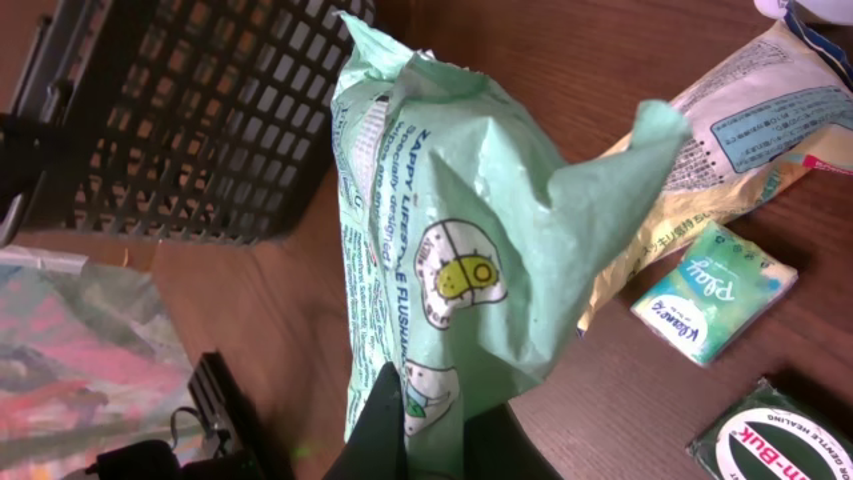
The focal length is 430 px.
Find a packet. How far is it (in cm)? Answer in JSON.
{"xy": [703, 304], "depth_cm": 24.9}
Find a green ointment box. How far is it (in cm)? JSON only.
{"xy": [768, 442], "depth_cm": 22.6}
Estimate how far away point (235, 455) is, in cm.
51.3
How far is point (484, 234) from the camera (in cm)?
6.3
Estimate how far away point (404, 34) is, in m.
0.517
